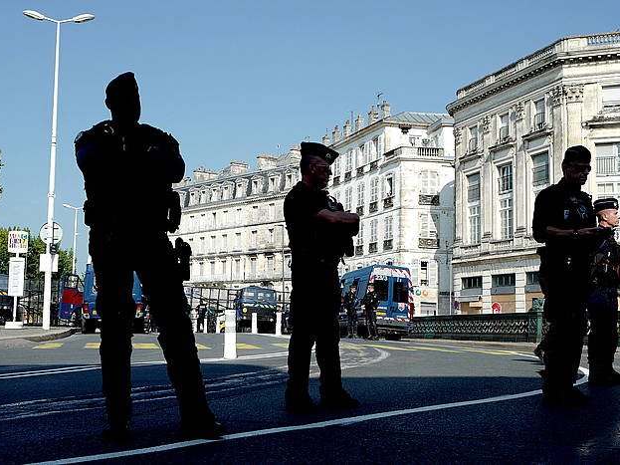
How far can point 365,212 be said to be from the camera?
228ft

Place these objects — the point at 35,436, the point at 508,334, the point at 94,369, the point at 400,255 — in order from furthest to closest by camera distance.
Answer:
the point at 400,255, the point at 508,334, the point at 94,369, the point at 35,436

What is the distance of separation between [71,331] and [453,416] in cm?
2732

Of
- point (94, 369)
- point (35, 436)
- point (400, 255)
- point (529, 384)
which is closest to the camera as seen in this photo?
point (35, 436)

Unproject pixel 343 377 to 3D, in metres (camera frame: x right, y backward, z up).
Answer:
(0.33, -7.95, -1.40)

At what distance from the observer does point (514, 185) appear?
4828 centimetres

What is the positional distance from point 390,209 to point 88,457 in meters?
62.3

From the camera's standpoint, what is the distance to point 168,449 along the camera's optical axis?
359 cm

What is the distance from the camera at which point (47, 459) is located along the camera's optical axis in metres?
3.39

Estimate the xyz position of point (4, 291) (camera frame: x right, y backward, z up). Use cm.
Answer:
(-1751, -4757, -337)

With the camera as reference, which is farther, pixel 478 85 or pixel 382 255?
pixel 382 255

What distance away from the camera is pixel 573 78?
4440cm

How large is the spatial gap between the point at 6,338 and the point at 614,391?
15.1 meters

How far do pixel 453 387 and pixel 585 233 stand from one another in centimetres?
191

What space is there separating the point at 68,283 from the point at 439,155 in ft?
109

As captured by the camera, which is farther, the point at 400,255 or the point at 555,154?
the point at 400,255

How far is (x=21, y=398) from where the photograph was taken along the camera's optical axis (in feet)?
19.8

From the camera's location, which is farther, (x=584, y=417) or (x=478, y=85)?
(x=478, y=85)

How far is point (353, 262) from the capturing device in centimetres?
7114

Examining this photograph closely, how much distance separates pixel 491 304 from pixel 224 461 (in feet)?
159

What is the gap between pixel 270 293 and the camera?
1996 inches

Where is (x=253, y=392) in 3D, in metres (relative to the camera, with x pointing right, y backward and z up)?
(-0.43, -6.30, -1.22)

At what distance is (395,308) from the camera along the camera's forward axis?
36.2 m
